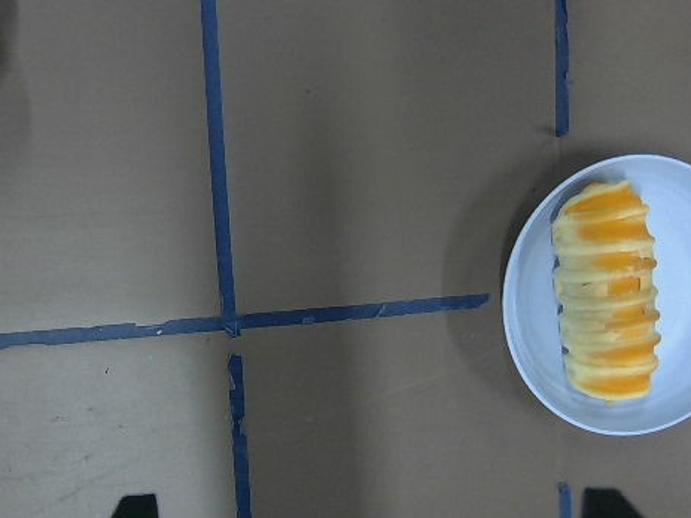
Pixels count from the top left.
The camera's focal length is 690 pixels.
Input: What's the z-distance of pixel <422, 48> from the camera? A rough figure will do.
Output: 19 in
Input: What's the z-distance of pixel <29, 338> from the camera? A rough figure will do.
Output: 17 in
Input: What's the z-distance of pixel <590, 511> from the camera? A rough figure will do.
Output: 6 in
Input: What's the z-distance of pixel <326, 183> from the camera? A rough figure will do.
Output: 19 in
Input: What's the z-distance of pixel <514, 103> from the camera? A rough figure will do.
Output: 19 in
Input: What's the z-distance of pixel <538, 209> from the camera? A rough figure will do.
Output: 19 in
